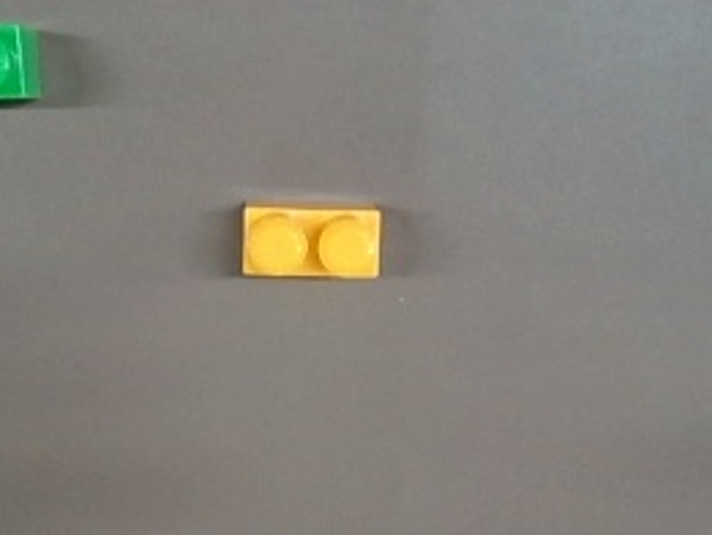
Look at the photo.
Looking at this photo, what's the depth of pixel <23, 350>, in inches? Leave out the unit. 20.5
Does the photo show a yellow block? Answer yes or no. yes
How far does pixel <500, 271> lie from the point of view of this shot, in inches? Leave out the unit. 21.1
